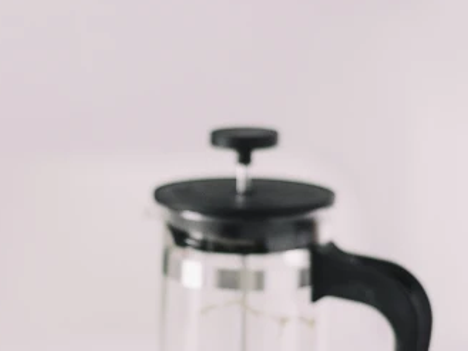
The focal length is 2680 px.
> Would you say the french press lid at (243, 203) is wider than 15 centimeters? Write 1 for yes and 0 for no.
0
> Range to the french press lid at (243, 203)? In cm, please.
about 116.6 centimeters
